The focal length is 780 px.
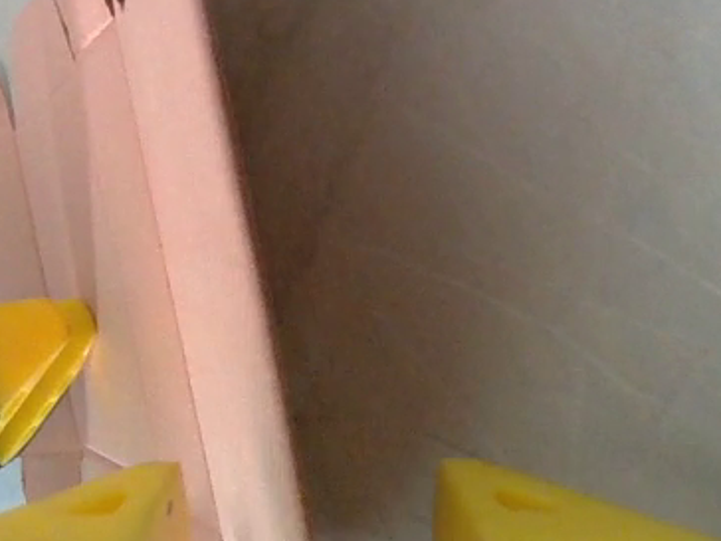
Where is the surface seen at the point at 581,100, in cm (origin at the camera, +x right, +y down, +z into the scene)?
(2.7, -2.1, 9.8)

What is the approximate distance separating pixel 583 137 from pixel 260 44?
7.9cm

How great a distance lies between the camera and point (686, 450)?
0.098m

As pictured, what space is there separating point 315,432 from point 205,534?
3.03 inches

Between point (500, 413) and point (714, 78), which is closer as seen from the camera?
point (714, 78)

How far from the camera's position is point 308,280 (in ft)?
0.519

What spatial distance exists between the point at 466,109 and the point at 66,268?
23.1cm

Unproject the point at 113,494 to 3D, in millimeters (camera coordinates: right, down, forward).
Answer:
(-26, 23, 82)

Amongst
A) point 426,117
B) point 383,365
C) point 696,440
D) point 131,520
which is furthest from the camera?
point 383,365

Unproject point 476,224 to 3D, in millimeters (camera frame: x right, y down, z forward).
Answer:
(17, -7, 117)

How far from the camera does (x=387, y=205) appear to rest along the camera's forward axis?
133 millimetres

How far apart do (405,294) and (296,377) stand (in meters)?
0.047

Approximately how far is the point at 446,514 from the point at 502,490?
0.011 meters

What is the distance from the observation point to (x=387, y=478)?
151mm

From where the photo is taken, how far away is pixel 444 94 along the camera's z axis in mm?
116

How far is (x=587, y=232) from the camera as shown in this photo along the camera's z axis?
4.01 inches

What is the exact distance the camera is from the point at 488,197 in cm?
11.4

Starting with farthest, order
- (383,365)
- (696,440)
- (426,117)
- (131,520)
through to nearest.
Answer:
(383,365) → (426,117) → (696,440) → (131,520)

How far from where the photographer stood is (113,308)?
0.851ft

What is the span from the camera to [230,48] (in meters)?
0.164

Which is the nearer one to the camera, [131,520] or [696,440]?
[131,520]

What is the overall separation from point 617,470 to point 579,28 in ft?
0.188

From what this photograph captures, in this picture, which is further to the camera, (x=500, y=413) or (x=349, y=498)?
(x=349, y=498)
